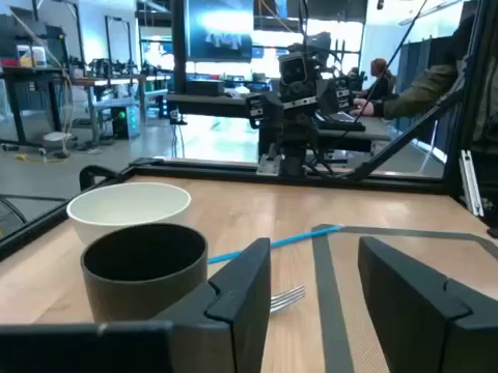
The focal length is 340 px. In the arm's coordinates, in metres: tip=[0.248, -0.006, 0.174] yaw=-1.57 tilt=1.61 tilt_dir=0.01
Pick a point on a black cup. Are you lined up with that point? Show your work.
Black cup: at (144, 263)
Spot straight below the gripper: below the picture
Gap right in the picture: about -0.110 m
Gap up in the picture: about 0.124 m
Picture right, in the arm's axes = (cos(yaw), sin(yaw)) = (cos(-1.57), sin(-1.57)) = (0.001, -1.000)
Picture up, in the arm's axes = (-sin(yaw), cos(yaw)) = (1.000, 0.001)
Move = gap right * picture right + gap up * picture up = -0.110 * (0.001, -1.000) + 0.124 * (1.000, 0.001) = (0.124, 0.110) m
New position = tip + move = (0.248, -0.006) + (0.124, 0.110) = (0.372, 0.104) m
Length of the move = sqrt(0.124^2 + 0.110^2) = 0.166 m
Lined up (within 0.02 m)? 0.166 >= 0.02, so no
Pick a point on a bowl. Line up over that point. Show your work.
Bowl: at (118, 206)
Spot straight below the gripper: below the picture
Gap right in the picture: about -0.227 m
Gap up in the picture: about 0.324 m
Picture right, in the arm's axes = (cos(yaw), sin(yaw)) = (cos(-1.57), sin(-1.57)) = (0.001, -1.000)
Picture up, in the arm's axes = (-sin(yaw), cos(yaw)) = (1.000, 0.001)
Move = gap right * picture right + gap up * picture up = -0.227 * (0.001, -1.000) + 0.324 * (1.000, 0.001) = (0.324, 0.227) m
New position = tip + move = (0.248, -0.006) + (0.324, 0.227) = (0.572, 0.221) m
Length of the move = sqrt(0.324^2 + 0.227^2) = 0.396 m
Already lined up (within 0.02 m)? 0.396 >= 0.02, so no
